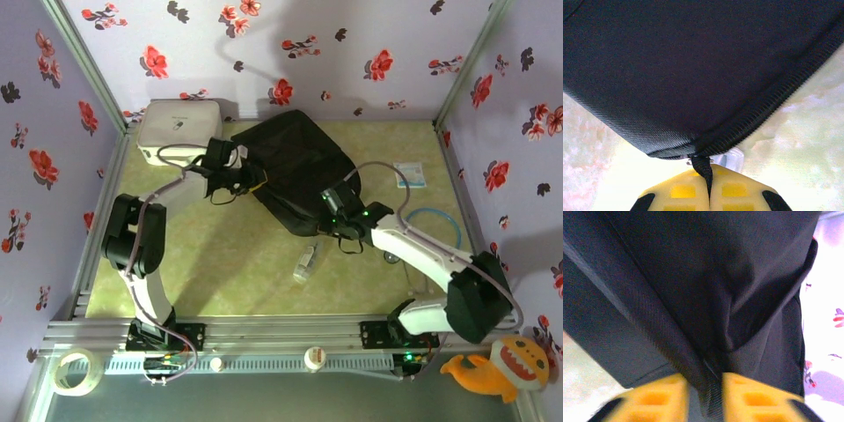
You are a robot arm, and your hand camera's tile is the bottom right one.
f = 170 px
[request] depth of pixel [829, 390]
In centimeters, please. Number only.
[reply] 61.3
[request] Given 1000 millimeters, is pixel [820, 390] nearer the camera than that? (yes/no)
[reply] yes
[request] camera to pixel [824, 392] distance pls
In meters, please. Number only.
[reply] 0.624
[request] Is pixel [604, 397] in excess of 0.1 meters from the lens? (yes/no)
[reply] yes
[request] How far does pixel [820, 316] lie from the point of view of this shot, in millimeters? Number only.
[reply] 623
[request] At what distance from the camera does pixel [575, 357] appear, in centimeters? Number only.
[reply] 13.6
